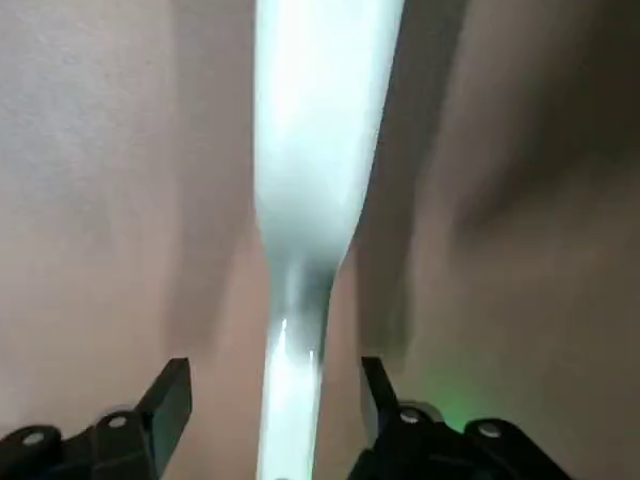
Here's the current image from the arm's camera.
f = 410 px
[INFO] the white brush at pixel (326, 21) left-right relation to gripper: right
